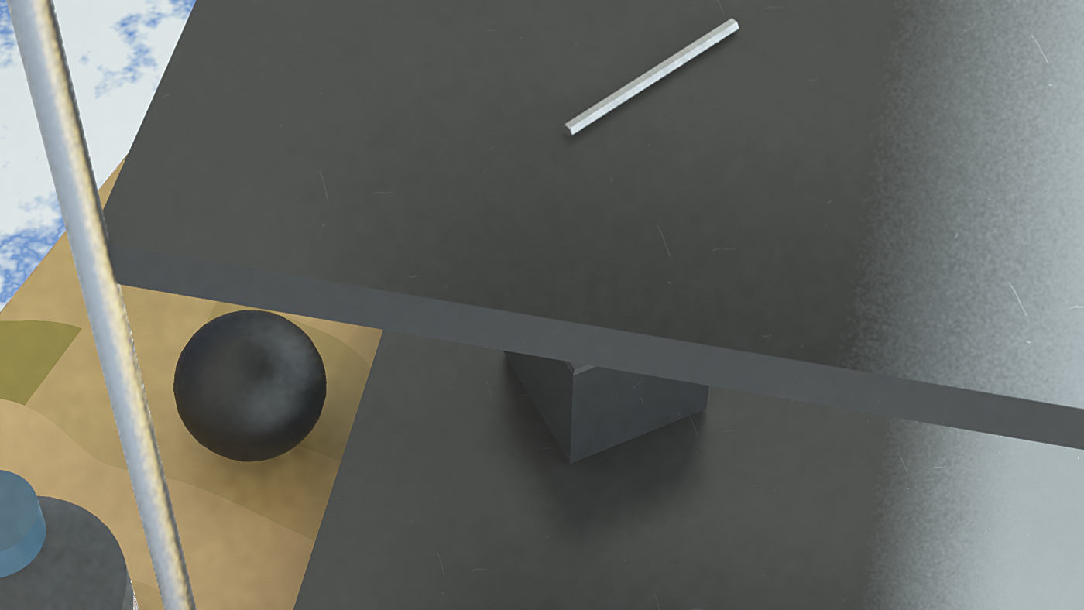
Looking at this photo, what's the depth of the ball at (x=249, y=385), in centimeters?

76.8 centimeters

I'd like the distance from the camera to point (x=197, y=419). (Unit: centimeters)

77.7 centimeters

If I'm looking through this camera, how far away is point (x=214, y=508), in centimeters?

79.6 centimeters

Camera distance of point (x=206, y=408), in centimeters?

77.2 centimeters

Determine whether point (x=590, y=582) is positioned at a distance of less than 170 centimeters from the camera.

yes

